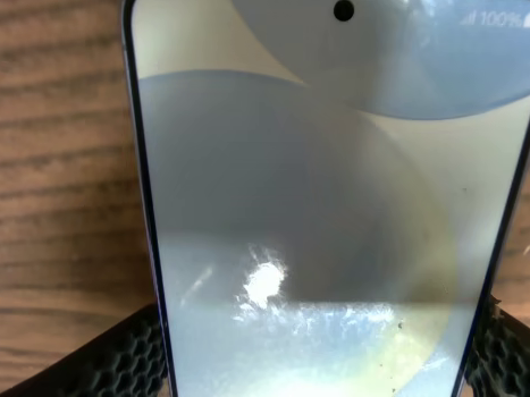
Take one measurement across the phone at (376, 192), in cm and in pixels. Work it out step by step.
Actual span ≈ 7.5 cm
Edges: (142, 192), (518, 192)
Apparent span = 518 - 142 = 376 px
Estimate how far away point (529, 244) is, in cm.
8.8
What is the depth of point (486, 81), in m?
0.064
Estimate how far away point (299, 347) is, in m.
0.087
